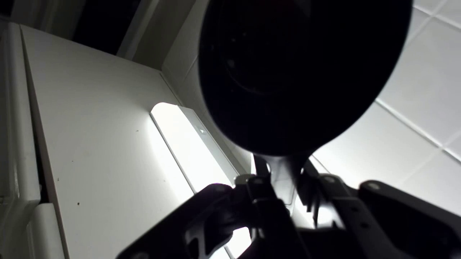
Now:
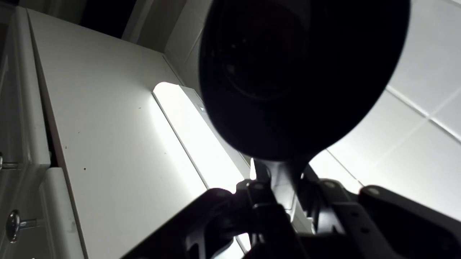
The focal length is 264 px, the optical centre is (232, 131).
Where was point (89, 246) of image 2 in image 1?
out of view
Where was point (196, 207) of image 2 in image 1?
on the gripper
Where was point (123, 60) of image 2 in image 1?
[120, 79]
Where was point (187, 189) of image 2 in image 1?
hidden
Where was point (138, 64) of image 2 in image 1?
[135, 84]
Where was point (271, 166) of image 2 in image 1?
moved
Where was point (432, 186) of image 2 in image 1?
hidden
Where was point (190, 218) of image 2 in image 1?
on the gripper
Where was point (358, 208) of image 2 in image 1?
on the gripper
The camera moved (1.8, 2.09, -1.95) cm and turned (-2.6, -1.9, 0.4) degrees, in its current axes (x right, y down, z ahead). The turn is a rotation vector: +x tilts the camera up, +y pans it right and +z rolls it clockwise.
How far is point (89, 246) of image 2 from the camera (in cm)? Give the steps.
Match in image 1: out of view, so can't triangulate
Depth ≈ 25.1 cm
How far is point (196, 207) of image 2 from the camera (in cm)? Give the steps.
Match in image 1: it moves with the camera, so can't triangulate
Depth ≈ 10.3 cm
